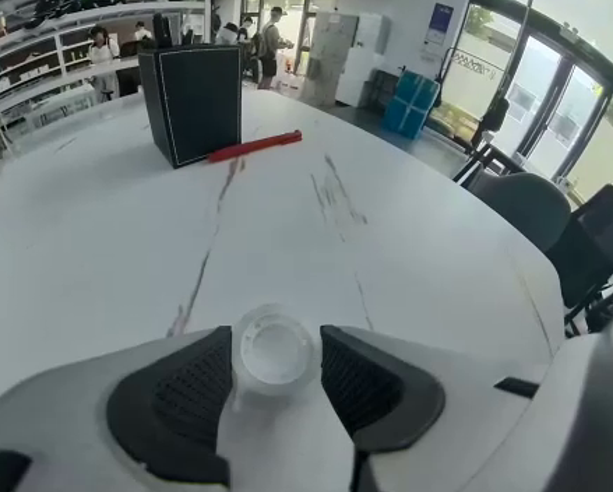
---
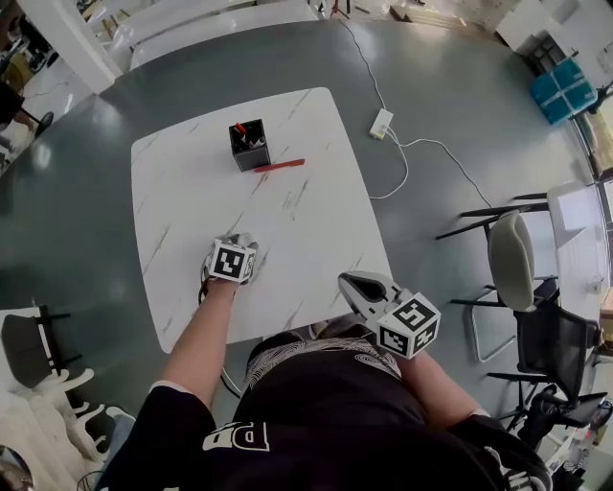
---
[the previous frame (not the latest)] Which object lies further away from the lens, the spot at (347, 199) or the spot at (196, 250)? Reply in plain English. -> Between the spot at (196, 250) and the spot at (347, 199), the one that lies farther from the camera is the spot at (347, 199).
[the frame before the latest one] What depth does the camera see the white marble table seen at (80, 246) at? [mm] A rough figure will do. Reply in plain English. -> The distance between the lens and the white marble table seen at (80, 246) is 110 mm.
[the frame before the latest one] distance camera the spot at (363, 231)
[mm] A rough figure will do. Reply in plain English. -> The camera is separated from the spot at (363, 231) by 190 mm.
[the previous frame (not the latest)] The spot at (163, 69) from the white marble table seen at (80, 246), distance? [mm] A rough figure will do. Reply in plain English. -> The real-world distance between the spot at (163, 69) and the white marble table seen at (80, 246) is approximately 162 mm.
